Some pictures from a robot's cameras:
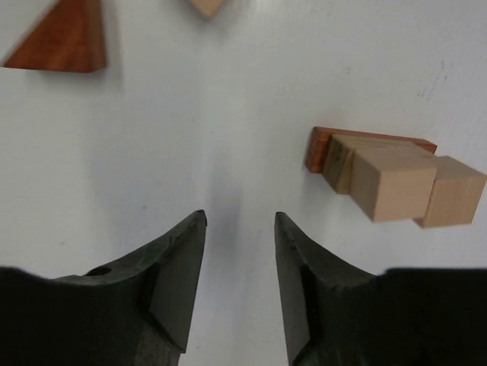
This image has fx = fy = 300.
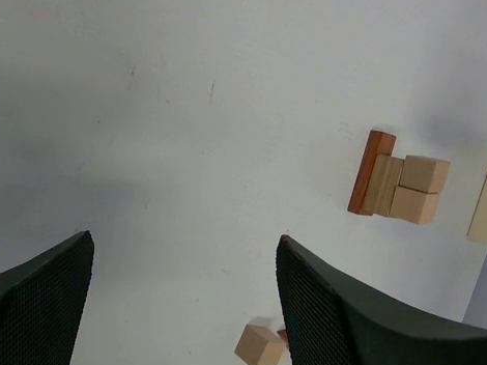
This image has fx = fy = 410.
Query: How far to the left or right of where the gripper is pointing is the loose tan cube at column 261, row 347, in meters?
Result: 0.064m right
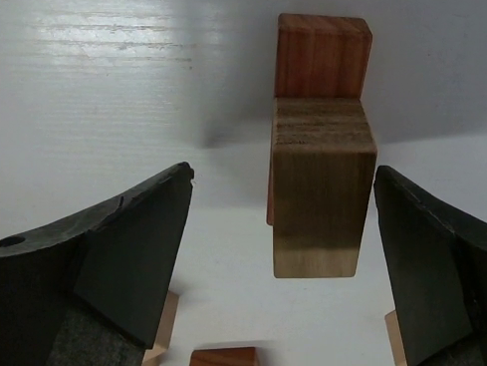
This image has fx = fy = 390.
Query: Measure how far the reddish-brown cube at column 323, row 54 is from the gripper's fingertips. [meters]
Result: ~0.050m
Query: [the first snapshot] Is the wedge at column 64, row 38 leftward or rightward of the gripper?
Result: left
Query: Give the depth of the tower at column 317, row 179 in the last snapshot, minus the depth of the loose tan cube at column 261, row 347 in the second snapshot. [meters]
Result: -0.253m
